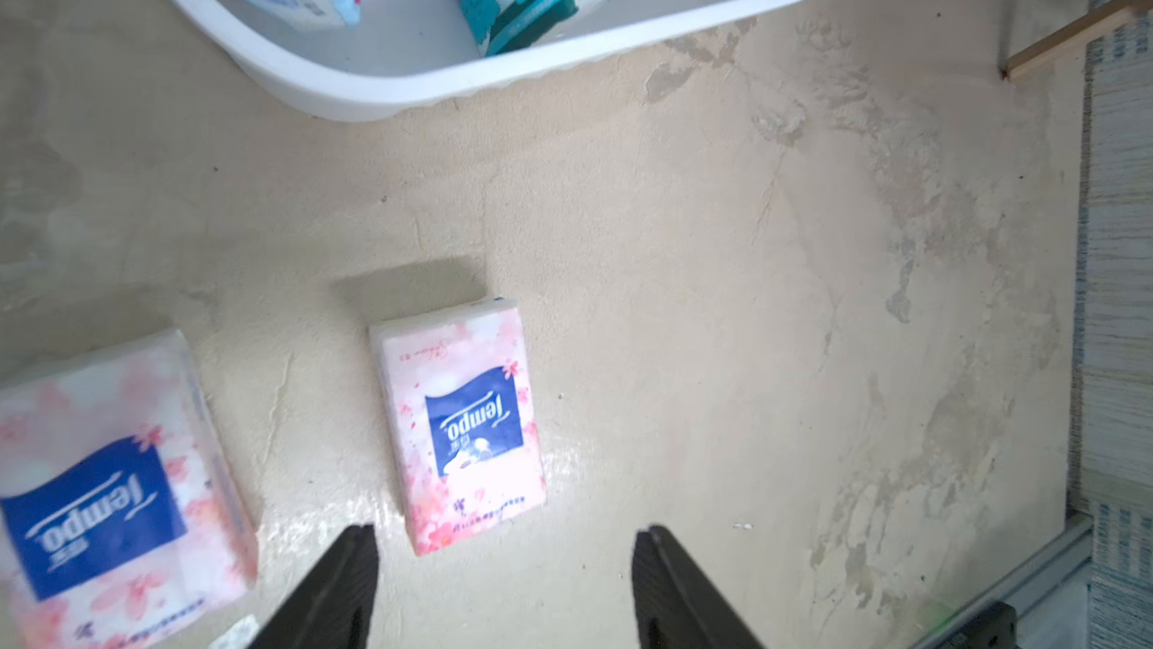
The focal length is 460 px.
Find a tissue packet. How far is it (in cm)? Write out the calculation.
Location: (79, 458)
Edges: (46, 375), (167, 637)
Span in pixels = √((167 − 46)² + (637 − 375)²) = 289 px
Actual span ≈ 7.1 cm
Distance from the camera = focal length × actual span ÷ span in pixels = 460 × 7.1 ÷ 289 = 11.3 cm
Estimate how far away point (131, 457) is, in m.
0.117
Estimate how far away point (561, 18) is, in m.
0.142
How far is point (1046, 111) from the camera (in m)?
0.402
